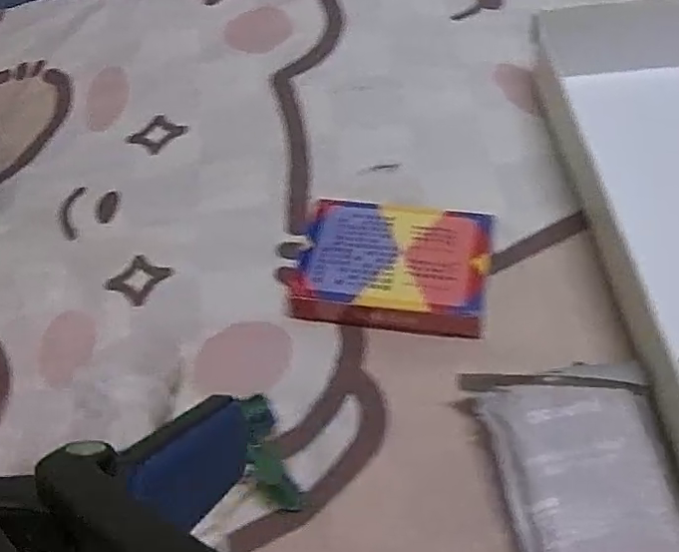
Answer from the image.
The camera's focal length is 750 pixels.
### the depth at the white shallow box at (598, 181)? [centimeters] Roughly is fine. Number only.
32

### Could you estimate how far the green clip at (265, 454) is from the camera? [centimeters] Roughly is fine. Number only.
30

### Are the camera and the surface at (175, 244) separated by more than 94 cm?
No.

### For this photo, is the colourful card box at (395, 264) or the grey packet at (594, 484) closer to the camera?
grey packet

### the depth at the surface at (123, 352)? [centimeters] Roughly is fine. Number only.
35

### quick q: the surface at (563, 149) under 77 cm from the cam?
Yes.

